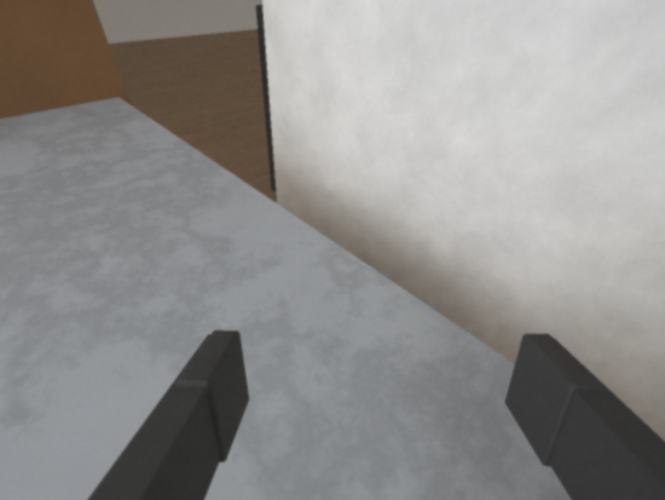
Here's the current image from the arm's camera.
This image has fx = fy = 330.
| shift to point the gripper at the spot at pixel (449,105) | 12.5cm to the right / 10.6cm up |
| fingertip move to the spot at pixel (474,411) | 6.8cm to the right / 8.7cm down / 7.2cm forward |
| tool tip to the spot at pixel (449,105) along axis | 41.3cm |
